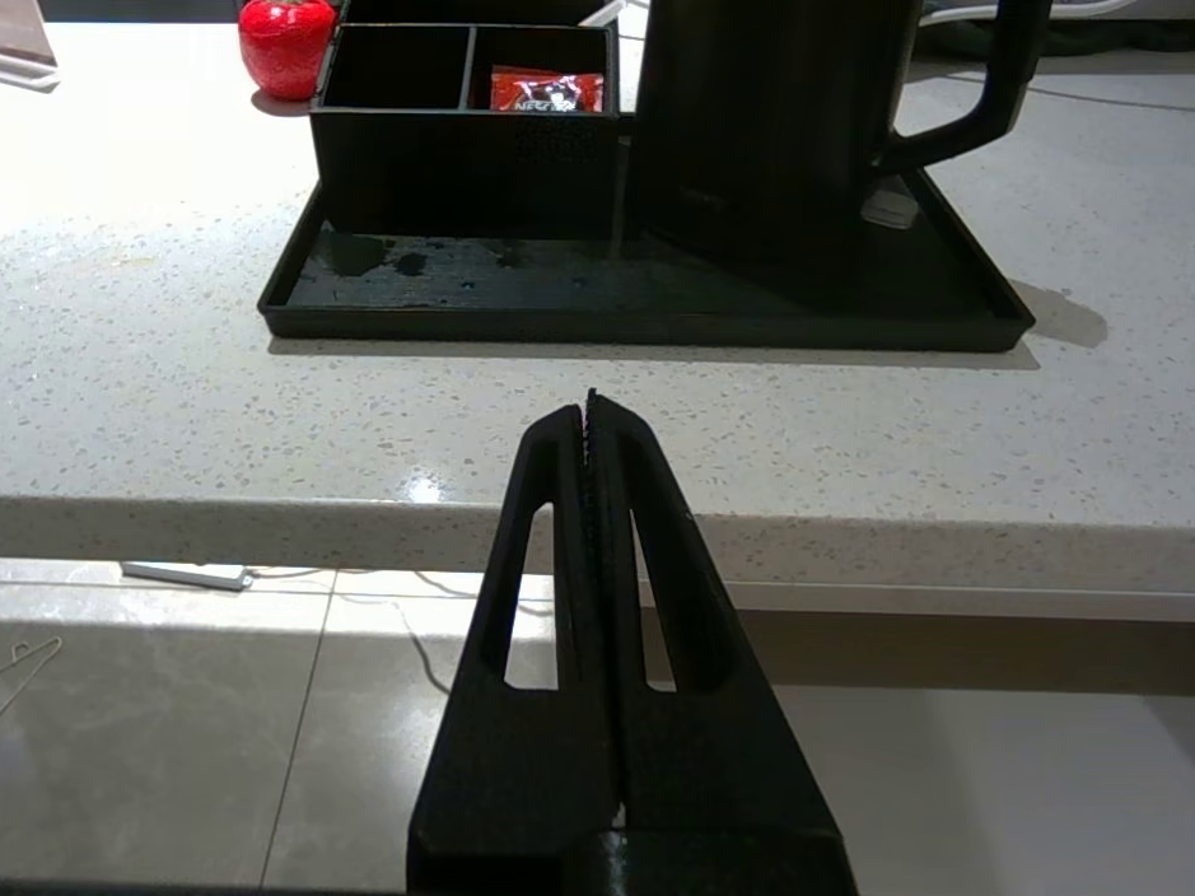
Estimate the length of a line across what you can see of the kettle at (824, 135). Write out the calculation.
Physical size ≈ 16.8 cm
Opposite edges: (633, 135), (1002, 135)
Apparent size = 1002 - 633 = 369 px
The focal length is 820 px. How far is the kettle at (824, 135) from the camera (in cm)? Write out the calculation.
Depth = focal length * physical size / apparent size = 820 * 16.8 / 369 = 37.3 cm
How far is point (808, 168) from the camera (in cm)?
38.5
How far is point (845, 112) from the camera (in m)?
0.37
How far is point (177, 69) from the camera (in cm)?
63.7
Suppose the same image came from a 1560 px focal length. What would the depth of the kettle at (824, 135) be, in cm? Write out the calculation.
Depth = focal length * physical size / apparent size = 1560 * 16.8 / 369 = 71.0 cm
